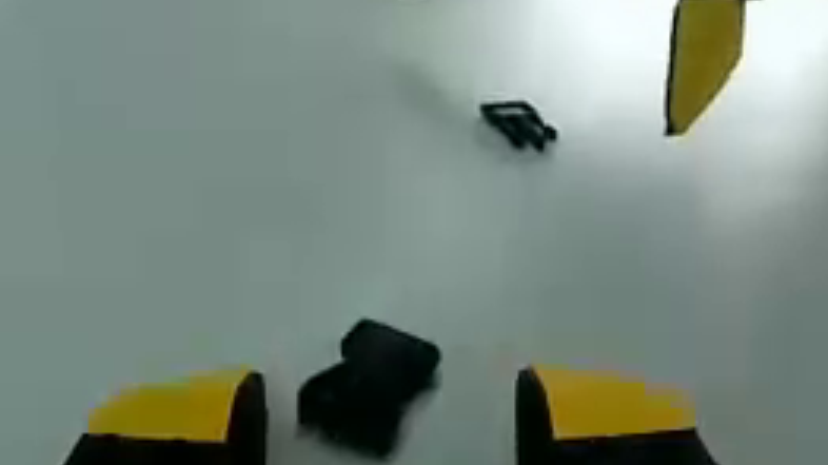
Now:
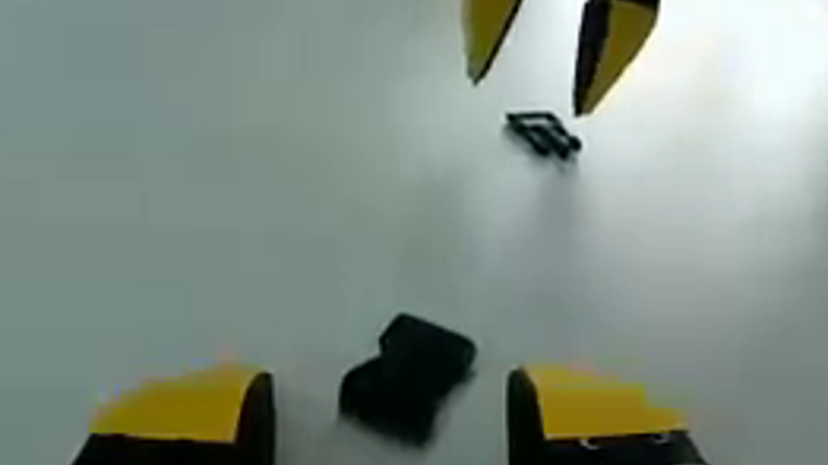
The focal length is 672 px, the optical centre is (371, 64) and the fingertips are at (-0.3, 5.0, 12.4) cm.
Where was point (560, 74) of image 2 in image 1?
[536, 62]
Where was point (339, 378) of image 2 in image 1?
[298, 386]
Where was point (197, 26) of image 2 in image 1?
[170, 25]
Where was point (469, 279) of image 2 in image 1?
[446, 277]
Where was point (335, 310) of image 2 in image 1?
[314, 313]
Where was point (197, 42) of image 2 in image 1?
[170, 42]
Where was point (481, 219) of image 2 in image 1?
[458, 215]
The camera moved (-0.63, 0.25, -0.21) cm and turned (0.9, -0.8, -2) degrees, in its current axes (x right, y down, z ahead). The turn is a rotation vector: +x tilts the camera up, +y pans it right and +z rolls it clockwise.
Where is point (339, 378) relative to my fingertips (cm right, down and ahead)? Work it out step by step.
Same point in image 1: (298, 386)
Lens distortion: too large to triangulate
Depth by eye ~ 13.1 cm
Right of the camera ~ -0.7 cm
Down from the camera ~ 6.6 cm
From the fingertips = (right, down, depth) - fingertips = (-0.7, 6.6, 13.1) - (-0.3, 5.0, 12.4) = (-0.4, 1.6, 0.7) cm
Between the fingers? maybe
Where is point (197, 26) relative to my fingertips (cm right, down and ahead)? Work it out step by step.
Same point in image 1: (170, 25)
Lens distortion: too large to triangulate
Depth by eye ~ 32.6 cm
Right of the camera ~ -8.6 cm
Down from the camera ~ -1.9 cm
From the fingertips = (right, down, depth) - fingertips = (-8.6, -1.9, 32.6) - (-0.3, 5.0, 12.4) = (-8.3, -6.9, 20.2) cm
Between the fingers? no
